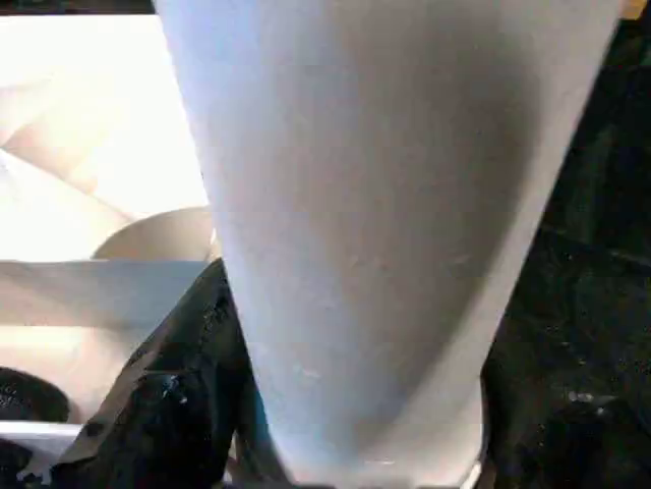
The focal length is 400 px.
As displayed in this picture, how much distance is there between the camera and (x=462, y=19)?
3.6 centimetres

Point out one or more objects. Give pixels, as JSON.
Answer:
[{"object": "leg", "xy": [376, 234]}]
